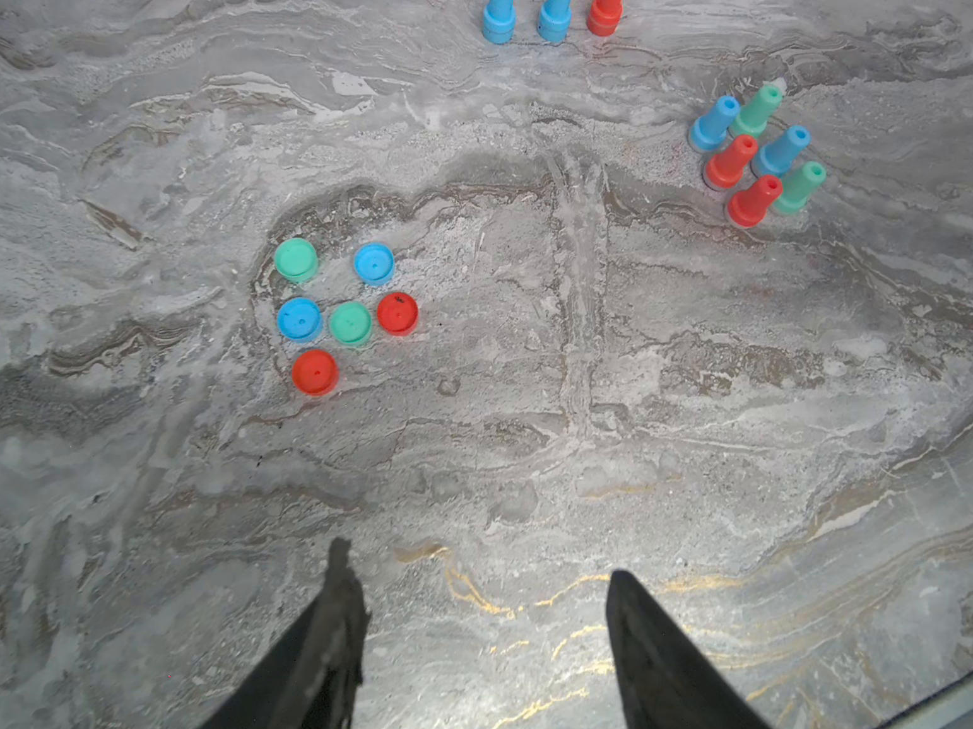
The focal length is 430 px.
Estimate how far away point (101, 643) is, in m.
0.217
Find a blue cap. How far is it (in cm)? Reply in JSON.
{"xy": [298, 319], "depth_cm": 26.6}
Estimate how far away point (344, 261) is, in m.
0.286
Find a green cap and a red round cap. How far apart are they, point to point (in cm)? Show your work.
Green cap: at (294, 253), depth ≈ 27.9 cm
Red round cap: at (315, 369), depth ≈ 25.7 cm
Gap across the image ≈ 7.4 cm
Depth gap = 27.9 - 25.7 = 2.2 cm
Total distance = sqrt(gap across the image^2 + depth gap^2) = sqrt(7.4^2 + 2.2^2) = 7.7 cm
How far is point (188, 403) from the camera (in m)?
0.252
